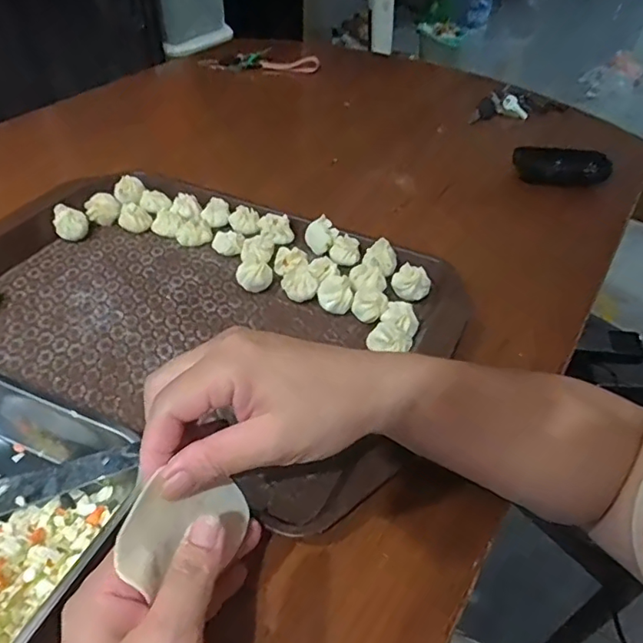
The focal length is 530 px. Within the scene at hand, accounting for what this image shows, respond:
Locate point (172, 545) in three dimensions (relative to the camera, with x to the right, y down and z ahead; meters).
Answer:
(-0.070, 0.105, 0.244)

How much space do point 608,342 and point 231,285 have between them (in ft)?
2.50

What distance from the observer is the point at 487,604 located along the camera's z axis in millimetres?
1121

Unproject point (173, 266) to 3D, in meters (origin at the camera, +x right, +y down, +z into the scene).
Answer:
(-0.137, -0.050, 0.499)

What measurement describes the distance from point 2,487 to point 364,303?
0.929ft

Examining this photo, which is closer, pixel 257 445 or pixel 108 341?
pixel 257 445

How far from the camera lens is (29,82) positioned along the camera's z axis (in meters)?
1.50

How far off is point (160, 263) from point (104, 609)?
1.129 feet

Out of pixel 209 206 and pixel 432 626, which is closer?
pixel 432 626

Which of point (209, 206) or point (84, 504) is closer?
point (84, 504)

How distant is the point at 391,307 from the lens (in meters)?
0.44

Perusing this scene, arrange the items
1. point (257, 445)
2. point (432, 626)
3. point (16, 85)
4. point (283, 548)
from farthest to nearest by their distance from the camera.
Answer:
1. point (16, 85)
2. point (283, 548)
3. point (432, 626)
4. point (257, 445)

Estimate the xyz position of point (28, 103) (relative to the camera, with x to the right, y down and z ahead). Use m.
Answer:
(-0.801, -0.591, 1.512)

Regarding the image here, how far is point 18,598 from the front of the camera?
0.26m

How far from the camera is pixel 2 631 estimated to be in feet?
0.82

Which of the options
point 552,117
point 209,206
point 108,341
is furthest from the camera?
point 552,117

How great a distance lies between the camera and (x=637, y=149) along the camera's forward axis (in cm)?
89.7

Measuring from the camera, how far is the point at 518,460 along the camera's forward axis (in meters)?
0.30

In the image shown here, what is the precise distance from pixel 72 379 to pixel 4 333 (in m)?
0.08

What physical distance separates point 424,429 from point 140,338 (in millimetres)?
252

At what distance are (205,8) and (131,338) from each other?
6.087 feet

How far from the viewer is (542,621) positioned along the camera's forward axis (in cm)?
109.6

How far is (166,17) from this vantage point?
180.6cm
